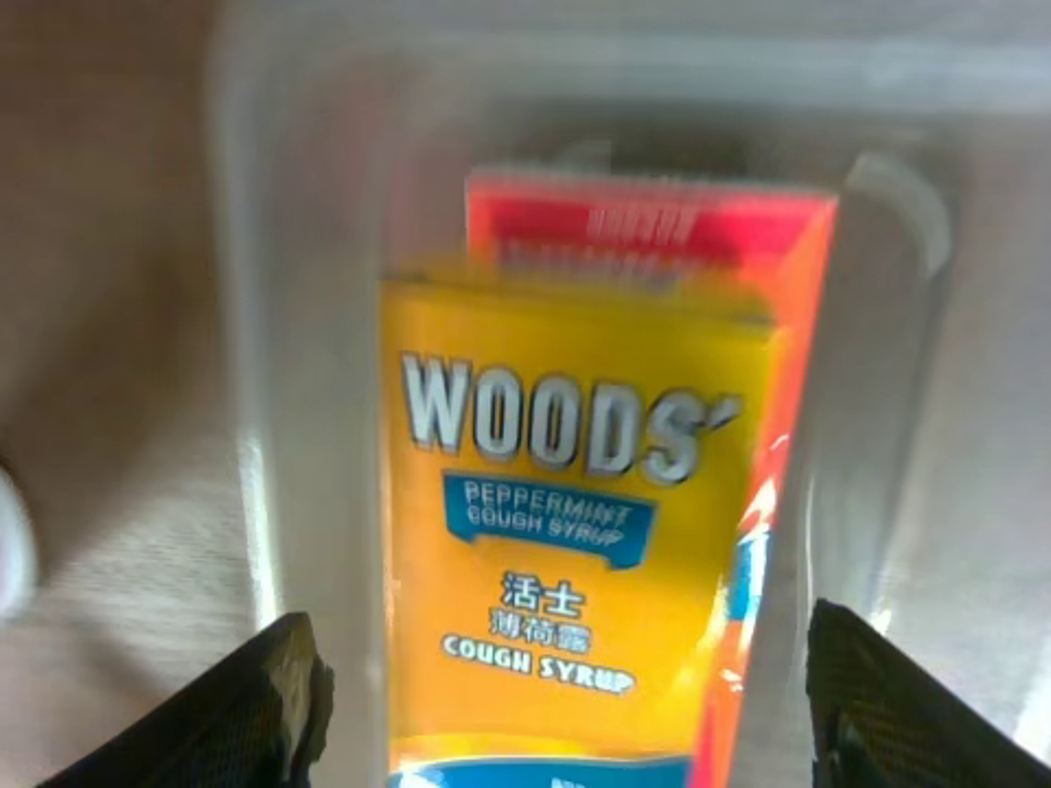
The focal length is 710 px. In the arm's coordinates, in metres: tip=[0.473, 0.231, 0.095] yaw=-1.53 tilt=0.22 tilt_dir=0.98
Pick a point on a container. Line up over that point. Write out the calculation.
Container: at (1010, 506)
Going straight down, the gripper lands at: (549, 596)
Gap right in the picture ≈ 0.103 m
Gap up in the picture ≈ -0.018 m (as if seen from straight overhead; perspective puts the point's pixel above the landing spot)
Picture right, in the arm's axes = (cos(yaw), sin(yaw)) = (cos(-1.53), sin(-1.53)) = (0.041, -0.999)
Picture up, in the arm's axes = (-sin(yaw), cos(yaw)) = (0.999, 0.041)
Move = gap right · picture right + gap up · picture up = 0.103 · (0.041, -0.999) + (-0.018) · (0.999, 0.041) = (-0.014, -0.104) m
Target = tip + move = (0.473, 0.231) + (-0.014, -0.104) = (0.459, 0.127) m
Distance to move = √((-0.014)² + (-0.104)²) = 0.105 m
Lined up before moving (within 0.02 m)? 0.105 ≥ 0.02, so no
